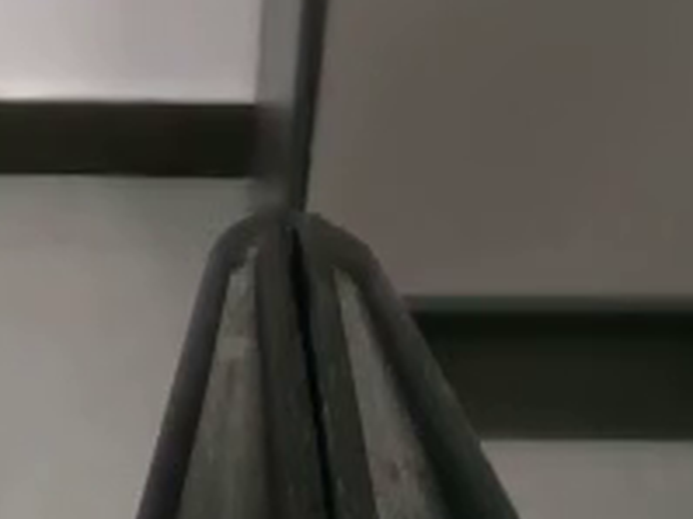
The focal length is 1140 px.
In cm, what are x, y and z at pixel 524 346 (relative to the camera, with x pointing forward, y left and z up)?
(89.2, -13.1, -6.9)

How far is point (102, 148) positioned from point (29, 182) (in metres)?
0.073

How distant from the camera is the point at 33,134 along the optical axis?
94.5 cm

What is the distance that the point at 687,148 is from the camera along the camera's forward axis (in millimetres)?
648

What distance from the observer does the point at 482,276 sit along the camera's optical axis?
699 mm

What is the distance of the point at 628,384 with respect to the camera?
2.922 ft

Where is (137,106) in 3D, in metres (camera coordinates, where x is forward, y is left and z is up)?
(0.941, 0.180, 0.128)

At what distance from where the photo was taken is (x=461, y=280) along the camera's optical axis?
699 mm

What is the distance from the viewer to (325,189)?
61.9 centimetres

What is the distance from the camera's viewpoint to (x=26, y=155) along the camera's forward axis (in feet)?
3.143

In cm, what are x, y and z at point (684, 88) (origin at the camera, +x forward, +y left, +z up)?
(61.5, -17.1, 8.8)

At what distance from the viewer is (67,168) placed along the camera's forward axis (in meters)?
0.976

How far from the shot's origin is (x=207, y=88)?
3.127ft
